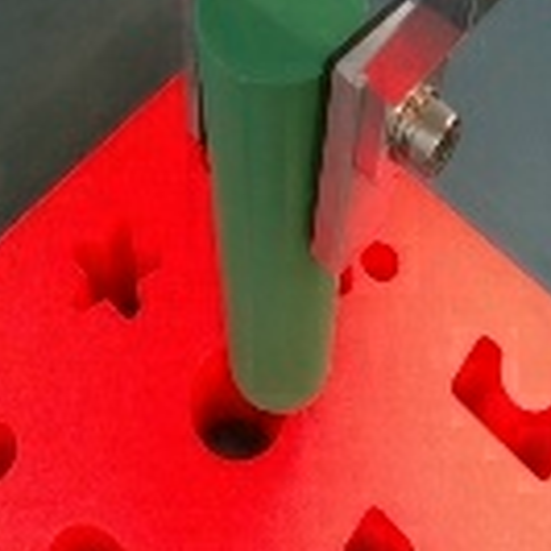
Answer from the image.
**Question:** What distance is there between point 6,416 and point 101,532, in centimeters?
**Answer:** 4.8 centimeters

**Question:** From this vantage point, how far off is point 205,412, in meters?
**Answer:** 0.254 meters

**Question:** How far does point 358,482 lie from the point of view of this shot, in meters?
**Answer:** 0.226 meters

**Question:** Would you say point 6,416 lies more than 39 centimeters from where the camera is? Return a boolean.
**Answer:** false

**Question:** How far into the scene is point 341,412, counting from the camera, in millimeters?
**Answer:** 237 millimeters

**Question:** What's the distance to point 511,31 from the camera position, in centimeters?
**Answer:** 41.4 centimeters

